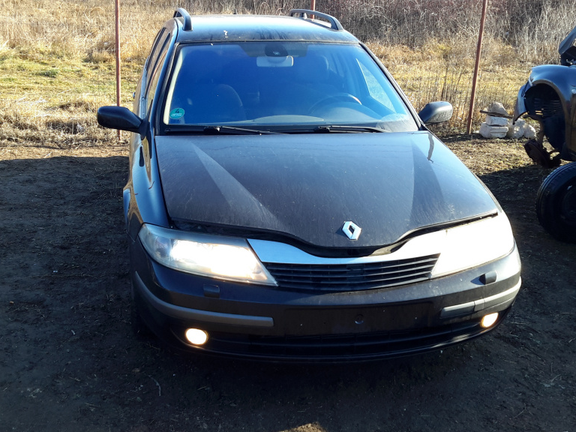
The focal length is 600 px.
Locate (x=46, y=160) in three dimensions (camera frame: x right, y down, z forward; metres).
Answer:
(-2.74, -0.63, 6.76)

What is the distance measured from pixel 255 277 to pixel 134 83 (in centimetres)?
952

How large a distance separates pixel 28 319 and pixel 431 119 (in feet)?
9.36

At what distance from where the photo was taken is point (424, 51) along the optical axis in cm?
1433

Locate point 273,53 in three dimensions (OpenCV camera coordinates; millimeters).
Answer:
(-99, -1091, 4042)

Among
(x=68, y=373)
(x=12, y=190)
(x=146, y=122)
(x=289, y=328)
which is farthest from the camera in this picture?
(x=12, y=190)

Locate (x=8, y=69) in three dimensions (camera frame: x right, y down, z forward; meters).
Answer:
(-5.56, -2.92, 11.85)

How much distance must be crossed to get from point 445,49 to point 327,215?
12.8 metres

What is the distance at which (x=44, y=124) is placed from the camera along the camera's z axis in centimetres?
781

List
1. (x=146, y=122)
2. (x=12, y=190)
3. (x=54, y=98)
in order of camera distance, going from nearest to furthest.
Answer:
1. (x=146, y=122)
2. (x=12, y=190)
3. (x=54, y=98)

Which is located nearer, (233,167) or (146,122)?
(233,167)

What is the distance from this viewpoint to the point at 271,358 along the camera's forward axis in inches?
101

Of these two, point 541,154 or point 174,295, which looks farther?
point 541,154

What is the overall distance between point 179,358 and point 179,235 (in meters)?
0.86

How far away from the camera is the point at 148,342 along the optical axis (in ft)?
9.73

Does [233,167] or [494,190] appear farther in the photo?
[494,190]

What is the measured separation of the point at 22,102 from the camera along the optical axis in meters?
8.47

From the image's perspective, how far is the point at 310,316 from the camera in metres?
2.49

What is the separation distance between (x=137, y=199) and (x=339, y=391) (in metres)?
1.38

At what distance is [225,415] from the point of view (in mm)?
2736

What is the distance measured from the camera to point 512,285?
2.85 m

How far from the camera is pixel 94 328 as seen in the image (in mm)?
3406

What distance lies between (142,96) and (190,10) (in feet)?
40.5
